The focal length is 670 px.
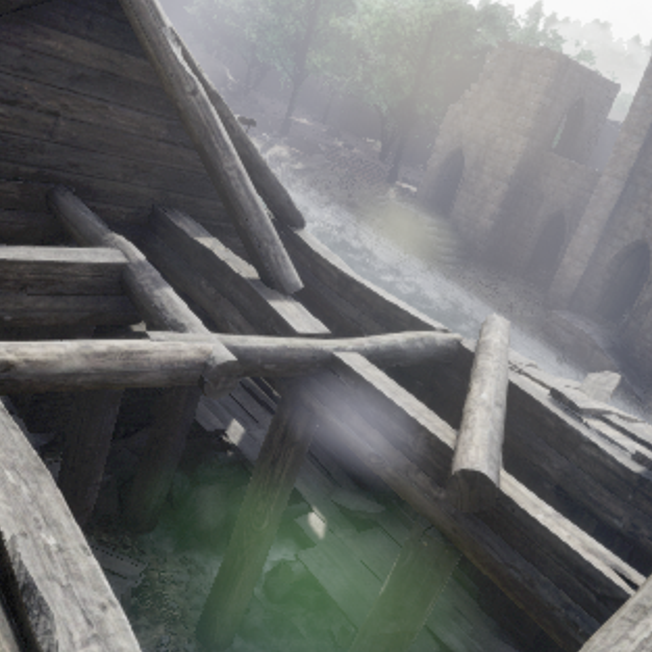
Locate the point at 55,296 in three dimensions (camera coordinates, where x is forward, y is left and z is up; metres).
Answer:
(7.46, 2.87, 0.32)

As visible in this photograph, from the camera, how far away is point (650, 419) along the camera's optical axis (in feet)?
79.9

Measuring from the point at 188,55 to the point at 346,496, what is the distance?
693cm

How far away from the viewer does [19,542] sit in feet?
12.1

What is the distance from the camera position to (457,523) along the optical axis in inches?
247

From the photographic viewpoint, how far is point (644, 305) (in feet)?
90.7

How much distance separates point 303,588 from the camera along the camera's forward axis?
437 inches

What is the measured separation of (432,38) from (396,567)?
128ft

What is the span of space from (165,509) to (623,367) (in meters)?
21.1

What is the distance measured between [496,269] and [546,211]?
154 inches

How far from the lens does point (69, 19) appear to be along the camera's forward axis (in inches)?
341

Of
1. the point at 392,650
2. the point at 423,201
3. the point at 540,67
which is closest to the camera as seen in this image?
the point at 392,650

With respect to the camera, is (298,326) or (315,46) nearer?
(298,326)

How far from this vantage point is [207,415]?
445 inches

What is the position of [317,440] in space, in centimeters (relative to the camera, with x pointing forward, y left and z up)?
(1168, 9, -198)

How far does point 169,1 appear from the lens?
58.2 metres

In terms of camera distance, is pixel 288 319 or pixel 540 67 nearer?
pixel 288 319

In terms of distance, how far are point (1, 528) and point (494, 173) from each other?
33335mm

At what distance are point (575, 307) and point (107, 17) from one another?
85.9 feet

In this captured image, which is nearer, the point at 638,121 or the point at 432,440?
the point at 432,440

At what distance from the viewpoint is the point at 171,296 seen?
7.27 m

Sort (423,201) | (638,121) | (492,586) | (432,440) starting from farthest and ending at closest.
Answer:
(423,201), (638,121), (492,586), (432,440)

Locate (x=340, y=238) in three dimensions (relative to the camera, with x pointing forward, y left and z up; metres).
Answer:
(33.86, -0.88, 4.48)
